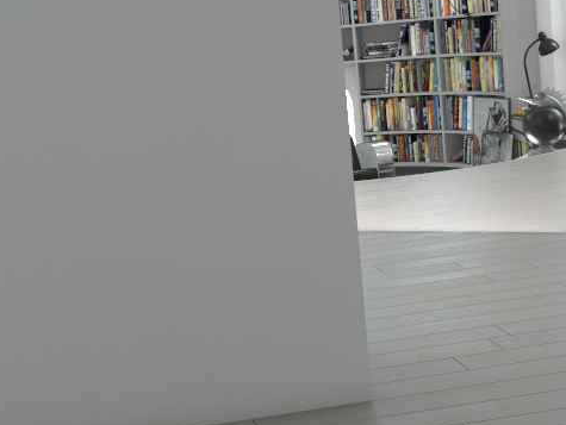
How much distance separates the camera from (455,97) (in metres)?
10.8

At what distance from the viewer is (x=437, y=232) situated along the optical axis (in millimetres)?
5390

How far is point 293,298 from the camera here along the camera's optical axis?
3103mm

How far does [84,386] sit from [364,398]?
0.83 metres

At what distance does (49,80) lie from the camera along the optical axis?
9.30ft

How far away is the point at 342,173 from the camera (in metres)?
3.08

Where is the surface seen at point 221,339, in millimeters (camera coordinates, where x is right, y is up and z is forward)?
(-181, -368, 3071)

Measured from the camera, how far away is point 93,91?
287cm

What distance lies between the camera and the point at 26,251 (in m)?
2.89

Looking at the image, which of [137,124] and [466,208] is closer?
[137,124]

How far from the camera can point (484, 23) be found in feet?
34.1

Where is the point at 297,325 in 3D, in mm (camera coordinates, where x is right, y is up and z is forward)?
(39, -329, 3120)

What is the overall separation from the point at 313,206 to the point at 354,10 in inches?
330

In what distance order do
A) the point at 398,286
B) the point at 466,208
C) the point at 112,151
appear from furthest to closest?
the point at 466,208 > the point at 398,286 > the point at 112,151

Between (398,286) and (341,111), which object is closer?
(341,111)

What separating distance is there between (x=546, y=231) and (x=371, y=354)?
1.90 m

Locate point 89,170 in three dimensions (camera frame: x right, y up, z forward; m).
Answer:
(-0.54, 0.12, 2.90)

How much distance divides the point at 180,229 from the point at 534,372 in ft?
3.92

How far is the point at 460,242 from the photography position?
5.15 metres

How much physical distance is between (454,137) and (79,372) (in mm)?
8488

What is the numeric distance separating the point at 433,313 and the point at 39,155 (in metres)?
1.78

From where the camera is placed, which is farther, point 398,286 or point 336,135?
point 398,286

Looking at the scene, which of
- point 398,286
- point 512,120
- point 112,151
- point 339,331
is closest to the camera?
point 112,151
